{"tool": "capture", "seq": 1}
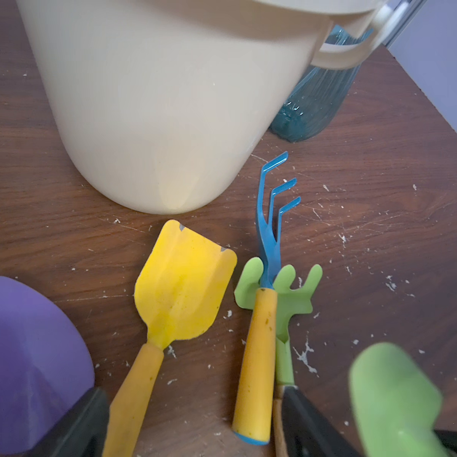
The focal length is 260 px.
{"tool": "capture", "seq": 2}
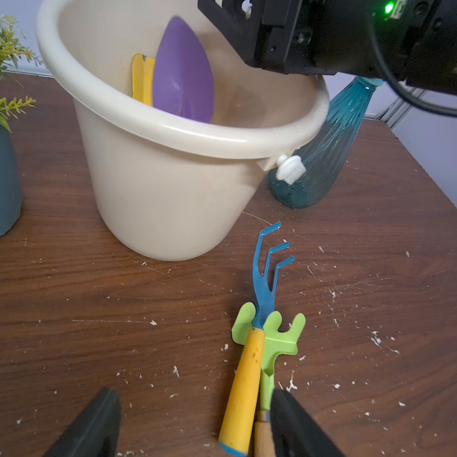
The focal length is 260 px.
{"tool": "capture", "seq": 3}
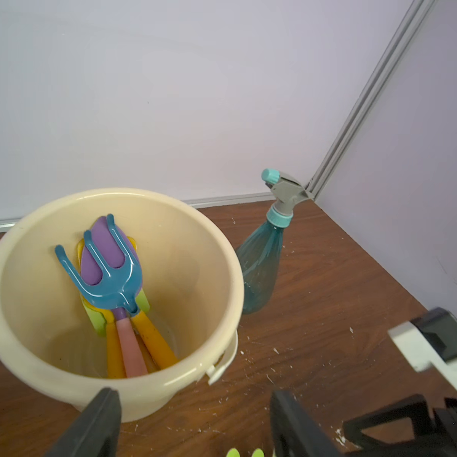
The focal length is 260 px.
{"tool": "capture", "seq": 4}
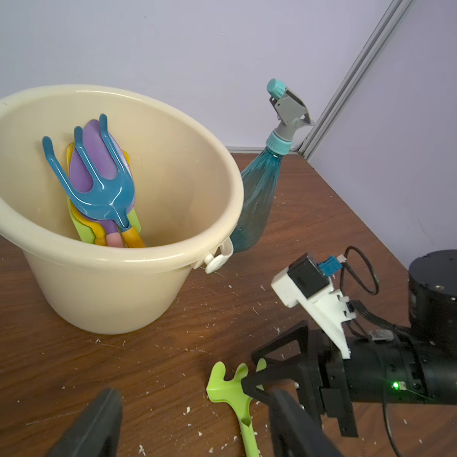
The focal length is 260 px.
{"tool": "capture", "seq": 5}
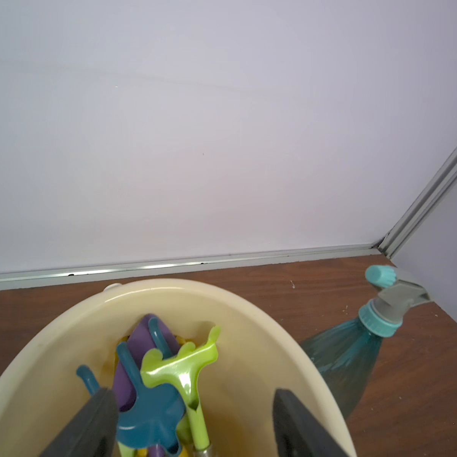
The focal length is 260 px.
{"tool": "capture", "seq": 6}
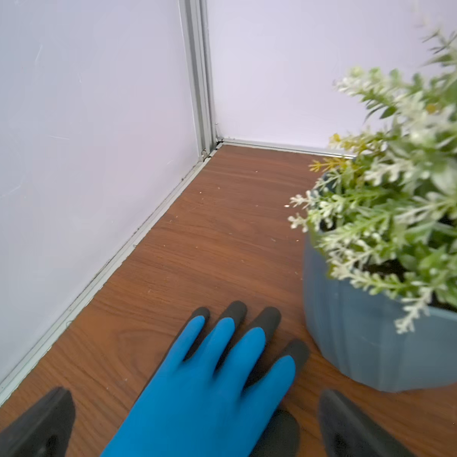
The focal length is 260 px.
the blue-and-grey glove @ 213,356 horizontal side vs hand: right
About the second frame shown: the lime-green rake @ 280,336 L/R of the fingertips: right
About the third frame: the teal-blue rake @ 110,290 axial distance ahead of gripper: 17.3 cm
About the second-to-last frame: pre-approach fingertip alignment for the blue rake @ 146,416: 3.4 cm to the left, 10.9 cm down
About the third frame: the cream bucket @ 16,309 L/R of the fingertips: left
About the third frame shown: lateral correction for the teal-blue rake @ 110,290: 9.1 cm to the left
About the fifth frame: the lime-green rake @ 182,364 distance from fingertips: 11.4 cm
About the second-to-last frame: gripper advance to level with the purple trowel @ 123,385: 7.6 cm
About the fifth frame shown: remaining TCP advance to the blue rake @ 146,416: 5.8 cm
